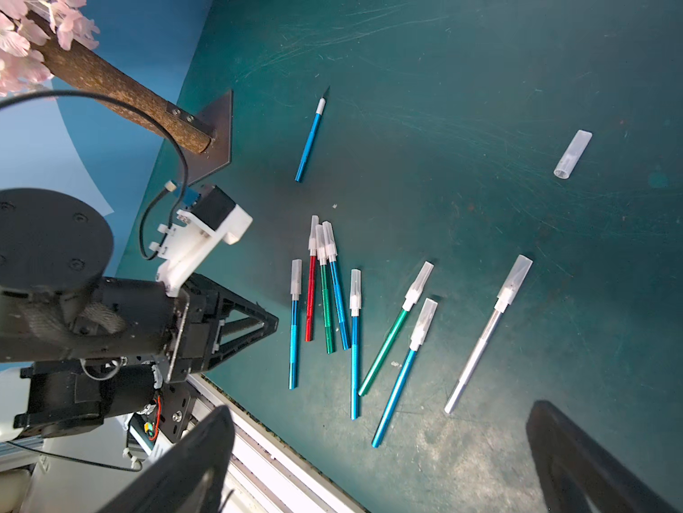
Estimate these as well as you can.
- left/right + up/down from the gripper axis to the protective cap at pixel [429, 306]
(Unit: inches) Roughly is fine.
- right 2 in; down 3 in
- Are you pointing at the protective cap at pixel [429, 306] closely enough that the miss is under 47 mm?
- no
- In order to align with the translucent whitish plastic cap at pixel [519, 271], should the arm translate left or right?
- right
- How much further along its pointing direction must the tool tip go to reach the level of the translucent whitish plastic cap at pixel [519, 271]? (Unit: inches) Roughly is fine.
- roughly 7 in
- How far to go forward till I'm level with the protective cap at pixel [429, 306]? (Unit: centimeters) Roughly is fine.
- roughly 18 cm
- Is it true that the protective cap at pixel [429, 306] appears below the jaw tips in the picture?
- no
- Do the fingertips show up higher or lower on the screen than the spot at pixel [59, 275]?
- lower
